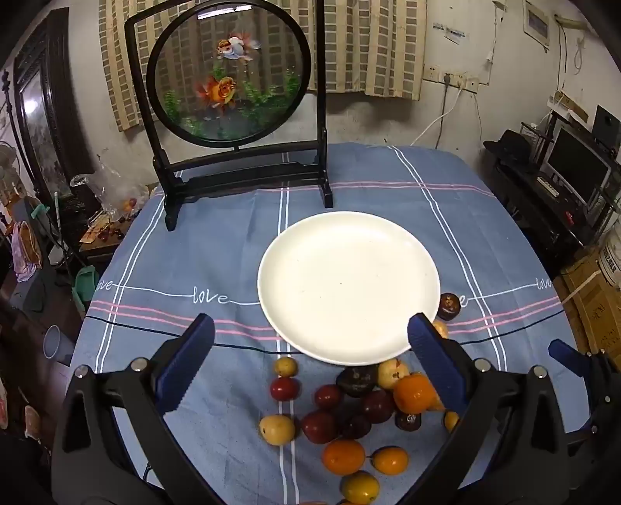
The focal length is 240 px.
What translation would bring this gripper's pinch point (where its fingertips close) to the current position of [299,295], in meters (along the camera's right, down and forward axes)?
(-0.015, 0.033, 0.199)

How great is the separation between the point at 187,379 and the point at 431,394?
231 millimetres

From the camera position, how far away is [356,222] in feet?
1.313

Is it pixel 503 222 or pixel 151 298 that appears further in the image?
pixel 503 222

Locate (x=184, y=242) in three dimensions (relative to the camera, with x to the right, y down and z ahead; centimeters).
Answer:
(-24.0, -0.6, 41.1)

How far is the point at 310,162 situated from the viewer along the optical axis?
587 mm

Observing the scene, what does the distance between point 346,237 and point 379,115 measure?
34.93 inches

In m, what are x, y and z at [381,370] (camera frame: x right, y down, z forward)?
(0.082, 0.142, 0.239)

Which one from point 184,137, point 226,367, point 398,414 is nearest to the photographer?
point 398,414

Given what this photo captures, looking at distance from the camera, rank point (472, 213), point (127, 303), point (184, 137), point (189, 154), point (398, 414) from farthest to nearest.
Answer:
1. point (189, 154)
2. point (472, 213)
3. point (184, 137)
4. point (127, 303)
5. point (398, 414)

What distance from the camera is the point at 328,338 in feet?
0.933

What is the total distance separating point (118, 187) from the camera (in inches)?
34.53

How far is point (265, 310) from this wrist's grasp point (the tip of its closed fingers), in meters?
0.169

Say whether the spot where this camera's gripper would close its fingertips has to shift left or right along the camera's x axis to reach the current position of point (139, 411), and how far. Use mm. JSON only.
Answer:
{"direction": "left", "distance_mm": 48}

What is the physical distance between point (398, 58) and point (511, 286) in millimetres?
905

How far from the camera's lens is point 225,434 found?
7.92 inches

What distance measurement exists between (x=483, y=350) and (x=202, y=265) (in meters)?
0.461

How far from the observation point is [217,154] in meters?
0.433

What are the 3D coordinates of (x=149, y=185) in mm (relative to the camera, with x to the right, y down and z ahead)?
(-937, -354, 1129)

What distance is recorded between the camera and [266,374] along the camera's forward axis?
0.259 metres

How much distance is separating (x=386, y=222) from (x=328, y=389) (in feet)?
0.905

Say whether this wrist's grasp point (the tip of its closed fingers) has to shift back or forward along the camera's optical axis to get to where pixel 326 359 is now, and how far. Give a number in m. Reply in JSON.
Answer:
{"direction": "forward", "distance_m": 0.109}

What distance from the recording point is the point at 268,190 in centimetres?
51.3

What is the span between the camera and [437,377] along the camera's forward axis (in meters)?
0.075

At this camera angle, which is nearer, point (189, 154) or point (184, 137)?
point (184, 137)

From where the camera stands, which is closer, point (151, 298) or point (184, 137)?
point (151, 298)

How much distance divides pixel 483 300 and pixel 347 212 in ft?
0.912
